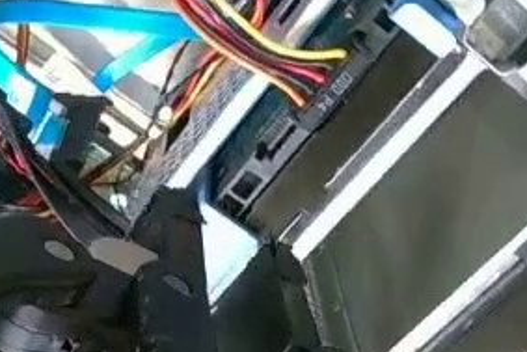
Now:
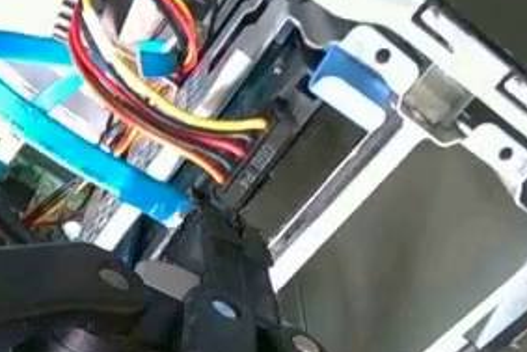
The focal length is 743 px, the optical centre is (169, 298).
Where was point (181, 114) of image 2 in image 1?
[272, 44]
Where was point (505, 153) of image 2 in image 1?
out of view
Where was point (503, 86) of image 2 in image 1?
out of view
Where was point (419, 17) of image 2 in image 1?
out of view
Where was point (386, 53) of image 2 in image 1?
out of view
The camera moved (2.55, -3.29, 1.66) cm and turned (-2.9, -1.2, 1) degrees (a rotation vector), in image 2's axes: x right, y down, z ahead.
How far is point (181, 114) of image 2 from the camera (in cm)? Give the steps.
Same point in image 1: (272, 44)
Lens distortion: small
Corrected for the turn = (272, 44) rotated by (2.9, 1.2, -1) degrees = (285, -2)
Disparity in y = -2 - 114 = -116 px
Pixels from centre = -2 - 298 = -300 px
Depth = (focal length * move down - pixels from centre * move ahead) / disparity = (743 * (-3.29) - (-300) * 1.66) / (-116) = (-2444.47 - (-498)) / (-116) = -1946.47 / (-116) = 16.8 cm
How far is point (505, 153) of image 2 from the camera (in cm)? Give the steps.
Same point in image 1: out of view, so can't triangulate
Depth ≈ 16.1 cm
